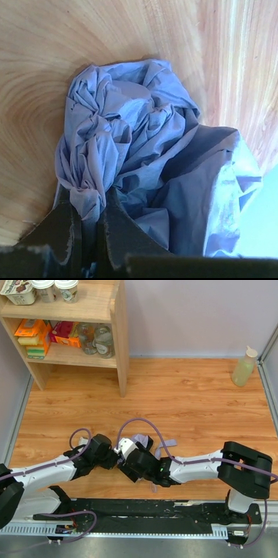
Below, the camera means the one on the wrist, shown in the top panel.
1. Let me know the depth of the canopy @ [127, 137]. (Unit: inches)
5.4
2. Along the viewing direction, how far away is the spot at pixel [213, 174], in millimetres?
143
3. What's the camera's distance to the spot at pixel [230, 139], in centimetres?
15.8
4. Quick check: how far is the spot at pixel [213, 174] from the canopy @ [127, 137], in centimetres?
4.2
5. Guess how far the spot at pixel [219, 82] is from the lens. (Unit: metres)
0.229
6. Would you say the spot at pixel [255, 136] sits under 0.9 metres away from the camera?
yes
